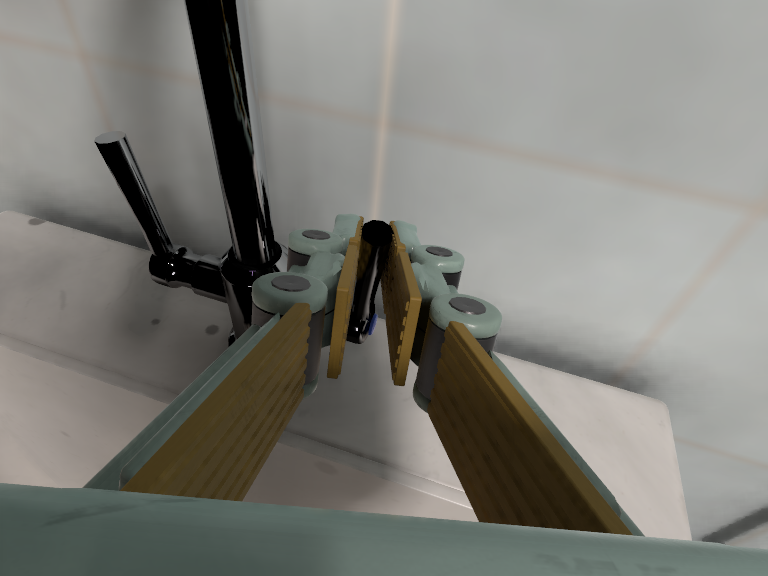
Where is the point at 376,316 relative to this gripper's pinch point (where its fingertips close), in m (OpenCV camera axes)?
(0.001, 0.028, 0.063)

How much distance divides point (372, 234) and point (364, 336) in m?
0.084

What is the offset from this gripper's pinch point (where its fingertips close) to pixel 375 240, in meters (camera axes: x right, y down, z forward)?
(0.002, -0.010, -0.008)

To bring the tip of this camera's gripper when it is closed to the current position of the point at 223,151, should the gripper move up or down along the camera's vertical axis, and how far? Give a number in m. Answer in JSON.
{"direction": "up", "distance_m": 0.050}

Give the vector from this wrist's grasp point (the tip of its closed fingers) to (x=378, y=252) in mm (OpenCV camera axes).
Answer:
(3, -5, -6)

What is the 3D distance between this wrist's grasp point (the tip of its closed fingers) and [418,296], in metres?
0.071

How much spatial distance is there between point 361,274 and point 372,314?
0.054m

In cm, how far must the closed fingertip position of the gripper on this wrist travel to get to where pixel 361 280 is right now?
2.0

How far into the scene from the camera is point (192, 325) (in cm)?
31.5

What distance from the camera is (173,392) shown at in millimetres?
278

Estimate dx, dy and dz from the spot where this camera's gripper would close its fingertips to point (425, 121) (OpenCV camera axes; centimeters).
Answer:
(2.8, -8.0, 4.1)

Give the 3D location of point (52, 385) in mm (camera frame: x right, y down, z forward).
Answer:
(-231, 68, 307)

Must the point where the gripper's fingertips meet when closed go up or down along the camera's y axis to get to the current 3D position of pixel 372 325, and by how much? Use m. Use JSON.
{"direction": "down", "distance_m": 0.033}

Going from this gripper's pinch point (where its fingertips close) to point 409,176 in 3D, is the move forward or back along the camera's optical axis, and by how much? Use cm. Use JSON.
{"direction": "forward", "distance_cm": 6.7}

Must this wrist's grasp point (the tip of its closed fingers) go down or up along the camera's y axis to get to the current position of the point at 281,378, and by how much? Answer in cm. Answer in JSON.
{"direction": "down", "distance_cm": 3.2}

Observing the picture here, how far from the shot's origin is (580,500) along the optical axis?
0.069 meters

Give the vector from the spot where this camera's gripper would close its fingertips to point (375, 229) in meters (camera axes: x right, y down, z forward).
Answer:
(0.001, -0.015, -0.005)

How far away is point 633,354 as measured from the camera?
310 mm

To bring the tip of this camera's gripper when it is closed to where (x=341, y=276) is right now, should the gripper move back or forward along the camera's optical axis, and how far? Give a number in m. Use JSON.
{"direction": "back", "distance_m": 0.062}
